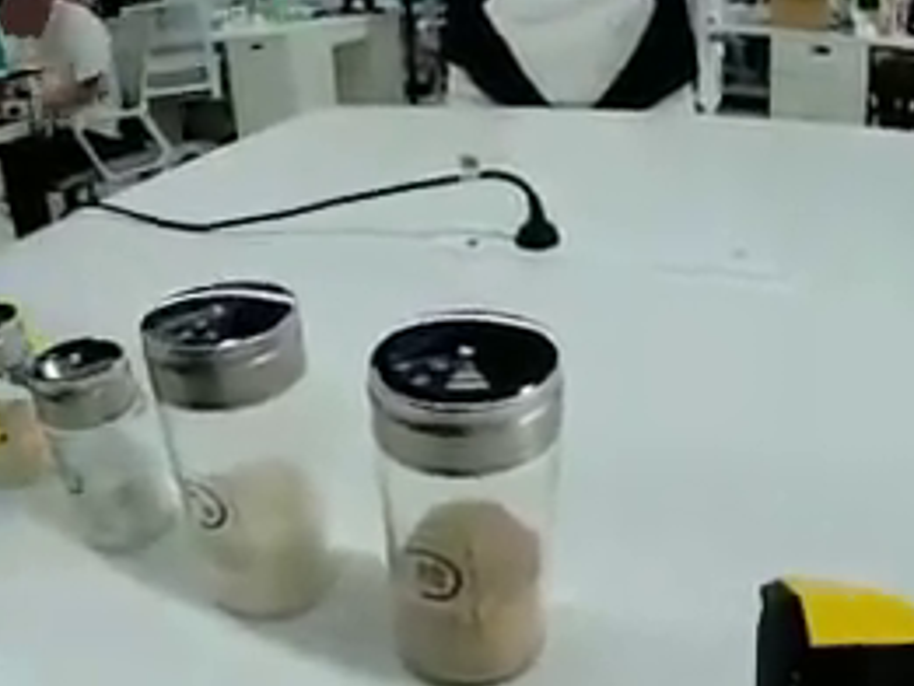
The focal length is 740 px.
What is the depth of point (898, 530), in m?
0.24
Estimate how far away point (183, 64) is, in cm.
360.1
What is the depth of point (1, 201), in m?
2.20
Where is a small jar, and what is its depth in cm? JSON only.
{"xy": [467, 383], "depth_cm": 18.6}
